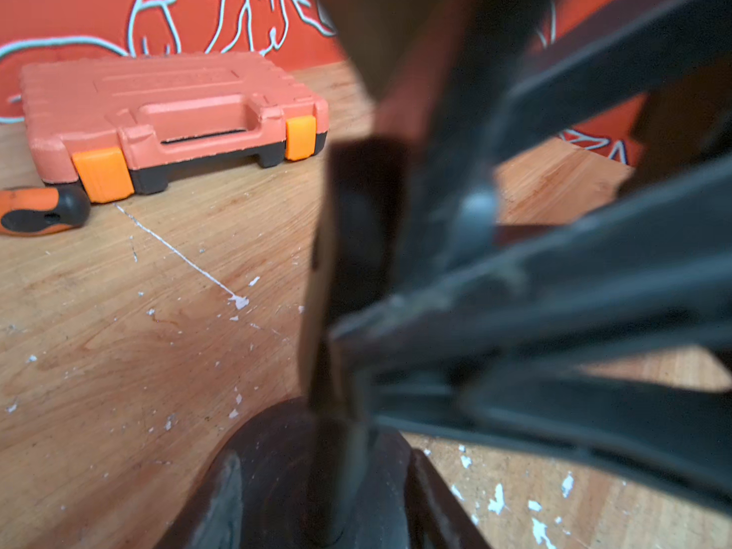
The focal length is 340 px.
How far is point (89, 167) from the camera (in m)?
0.263
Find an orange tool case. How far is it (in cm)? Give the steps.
Position in the image: (124, 118)
Edge pixels: (27, 137), (327, 109)
Size in pixels = √((327 - 27)² + (137 - 109)²) = 301 px
Physical size ≈ 26.1 cm
Depth = focal length · physical size / size in pixels = 340 · 26.1 / 301 = 29.5 cm
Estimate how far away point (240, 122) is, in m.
0.349
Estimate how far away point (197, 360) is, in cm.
20.3
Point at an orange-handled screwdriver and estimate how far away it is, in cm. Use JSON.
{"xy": [25, 212], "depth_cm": 24.1}
